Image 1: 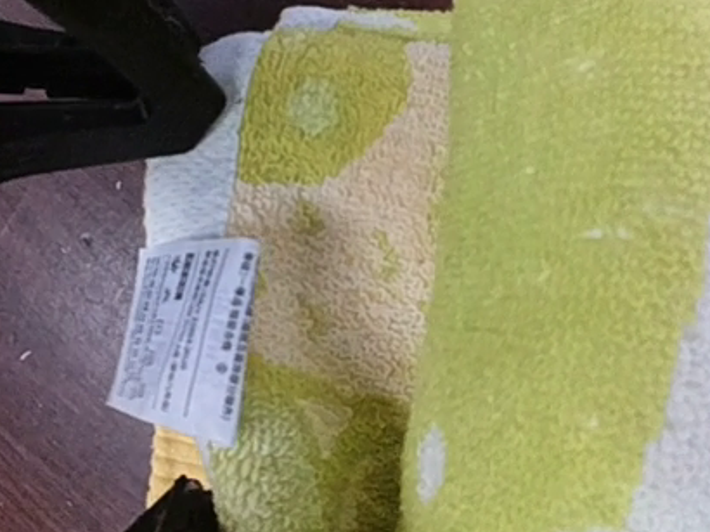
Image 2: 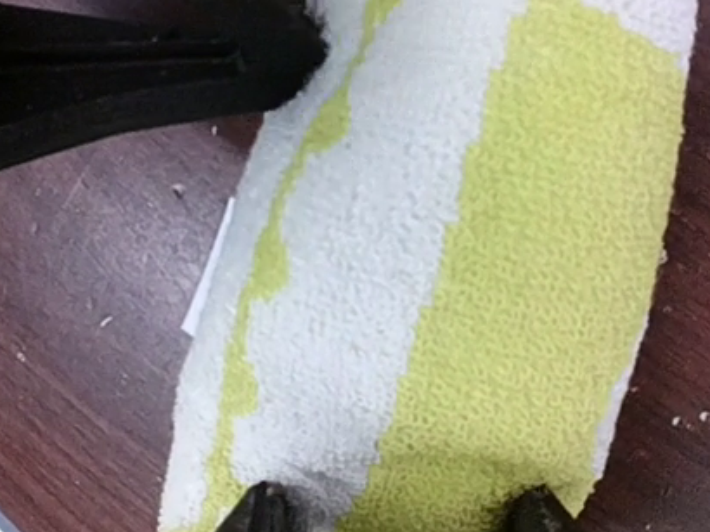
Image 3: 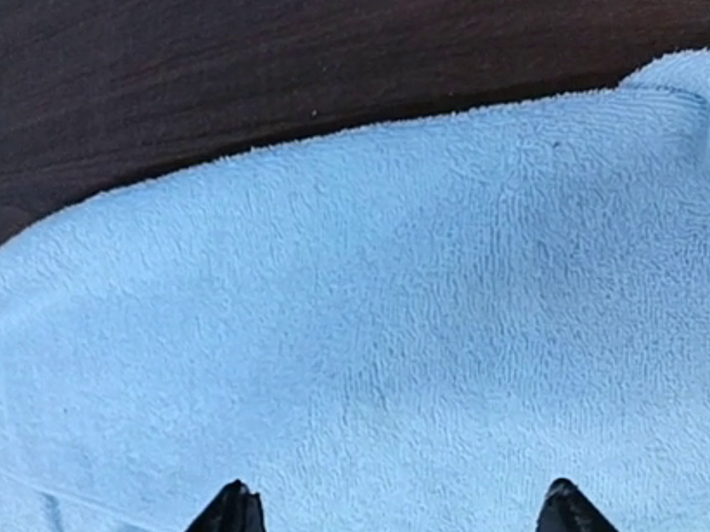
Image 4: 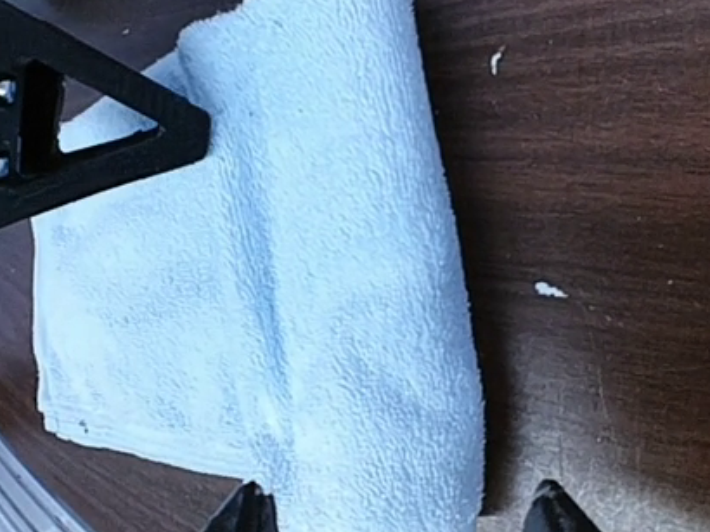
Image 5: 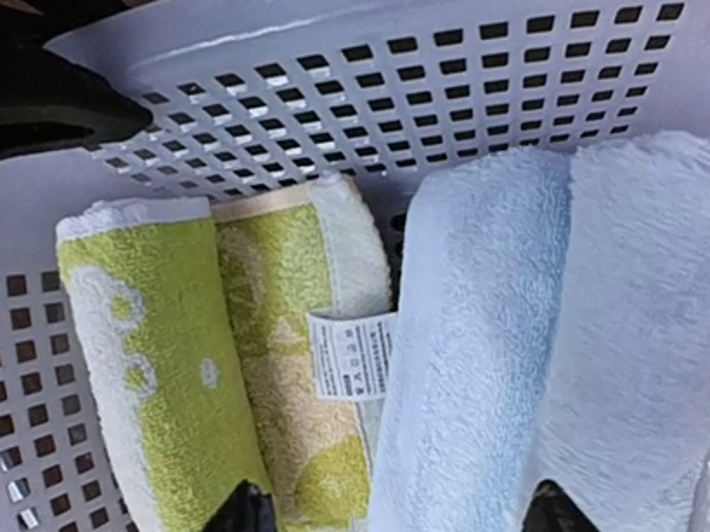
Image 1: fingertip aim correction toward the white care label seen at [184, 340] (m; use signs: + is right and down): (-0.036, -0.028)
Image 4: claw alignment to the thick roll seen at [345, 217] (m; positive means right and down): (-0.013, -0.019)
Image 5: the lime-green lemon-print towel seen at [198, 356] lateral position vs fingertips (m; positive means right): -0.060
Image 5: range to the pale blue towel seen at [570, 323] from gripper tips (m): 0.074
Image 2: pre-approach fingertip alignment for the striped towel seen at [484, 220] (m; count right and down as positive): (+0.011, -0.052)
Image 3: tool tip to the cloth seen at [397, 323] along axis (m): 0.087
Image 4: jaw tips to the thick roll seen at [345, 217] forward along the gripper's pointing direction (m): 0.080
